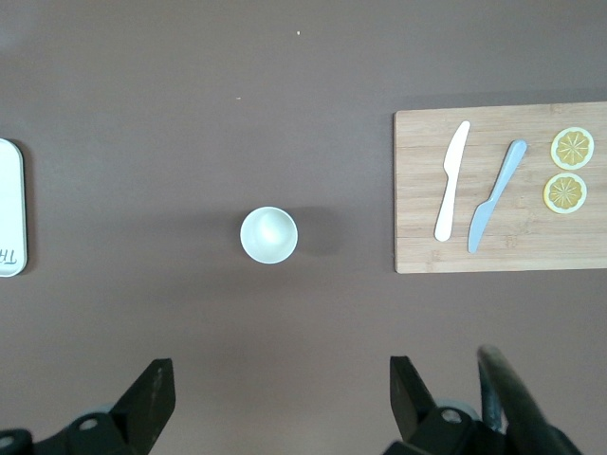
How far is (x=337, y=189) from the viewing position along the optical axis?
551 mm

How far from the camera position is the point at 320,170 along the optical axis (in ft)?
1.799

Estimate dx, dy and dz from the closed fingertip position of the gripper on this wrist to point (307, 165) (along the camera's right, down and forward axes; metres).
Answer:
(0.014, -0.155, 0.385)

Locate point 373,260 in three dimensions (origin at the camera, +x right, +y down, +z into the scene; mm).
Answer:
(103, 48, 562)

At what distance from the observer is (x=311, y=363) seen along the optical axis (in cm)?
58.9

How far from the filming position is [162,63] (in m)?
0.540

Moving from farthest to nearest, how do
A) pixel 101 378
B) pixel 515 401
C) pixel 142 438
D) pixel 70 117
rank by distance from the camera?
pixel 101 378, pixel 70 117, pixel 142 438, pixel 515 401

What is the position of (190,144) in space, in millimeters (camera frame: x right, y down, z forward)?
(-175, -128, 554)

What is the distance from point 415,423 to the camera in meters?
0.115

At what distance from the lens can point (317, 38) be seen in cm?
52.4

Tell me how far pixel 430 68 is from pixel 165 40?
1.271ft

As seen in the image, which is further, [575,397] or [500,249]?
[575,397]

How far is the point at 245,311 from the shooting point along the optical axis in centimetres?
58.4

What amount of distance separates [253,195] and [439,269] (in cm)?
30.0

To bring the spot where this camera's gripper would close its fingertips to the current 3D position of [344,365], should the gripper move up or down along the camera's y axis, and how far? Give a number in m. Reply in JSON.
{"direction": "down", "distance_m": 0.159}

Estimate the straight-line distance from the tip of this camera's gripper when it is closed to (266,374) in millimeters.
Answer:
470

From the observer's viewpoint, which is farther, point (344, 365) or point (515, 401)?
point (344, 365)

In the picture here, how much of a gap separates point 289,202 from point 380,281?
0.606 ft

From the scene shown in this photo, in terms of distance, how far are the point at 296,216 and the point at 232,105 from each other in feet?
0.623

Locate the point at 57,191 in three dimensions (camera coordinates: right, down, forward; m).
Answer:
(-0.393, -0.059, 0.576)

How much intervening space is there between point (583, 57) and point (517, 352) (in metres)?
0.440

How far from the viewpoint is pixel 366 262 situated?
563 mm

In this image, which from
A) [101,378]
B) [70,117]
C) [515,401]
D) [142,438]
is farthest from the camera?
[101,378]

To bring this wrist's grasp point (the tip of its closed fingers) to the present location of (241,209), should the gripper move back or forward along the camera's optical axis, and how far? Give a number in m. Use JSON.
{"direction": "forward", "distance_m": 0.400}

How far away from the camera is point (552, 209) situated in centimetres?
52.6

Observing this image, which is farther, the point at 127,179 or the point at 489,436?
the point at 127,179

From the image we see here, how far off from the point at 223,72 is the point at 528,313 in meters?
0.587
